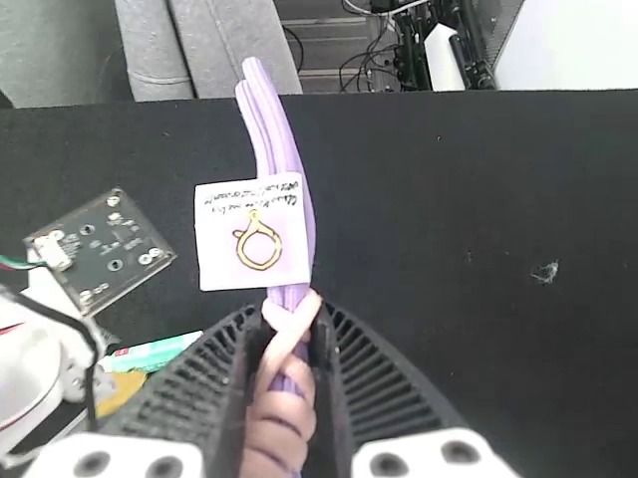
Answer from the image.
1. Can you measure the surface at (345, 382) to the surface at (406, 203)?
27.5 centimeters
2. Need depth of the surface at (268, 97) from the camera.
14.2 centimeters
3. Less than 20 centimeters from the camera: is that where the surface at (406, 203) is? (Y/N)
N
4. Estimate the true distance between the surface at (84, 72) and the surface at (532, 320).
50.4 centimeters
